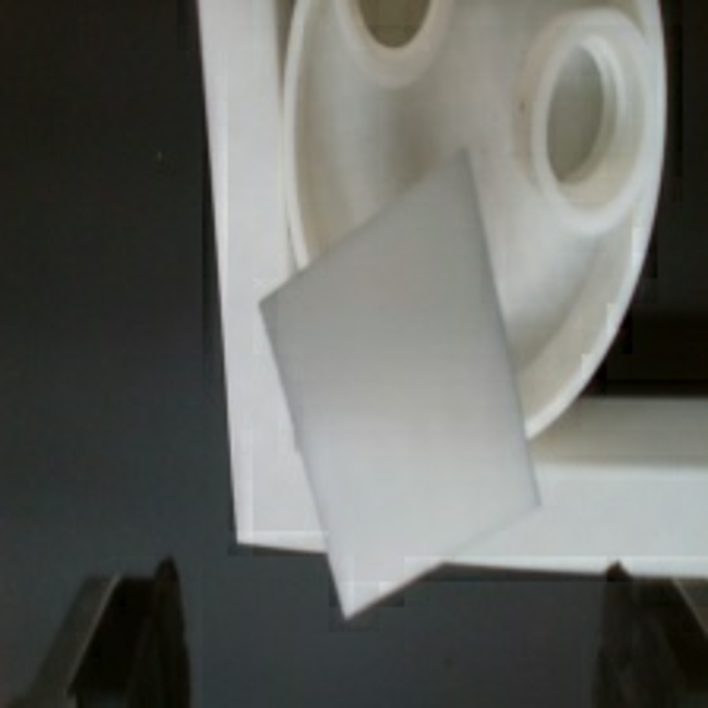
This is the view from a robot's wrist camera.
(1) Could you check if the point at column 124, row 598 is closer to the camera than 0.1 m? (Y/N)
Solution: Y
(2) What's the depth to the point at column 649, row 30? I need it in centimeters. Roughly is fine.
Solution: I'd say 13 cm.
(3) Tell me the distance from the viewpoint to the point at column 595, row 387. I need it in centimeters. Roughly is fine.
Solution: Approximately 17 cm.
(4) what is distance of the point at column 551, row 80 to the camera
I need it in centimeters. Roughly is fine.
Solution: 13 cm, roughly.
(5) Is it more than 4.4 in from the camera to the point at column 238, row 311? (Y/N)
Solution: Y
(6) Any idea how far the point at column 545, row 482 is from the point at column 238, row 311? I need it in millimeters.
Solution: 96 mm or so.
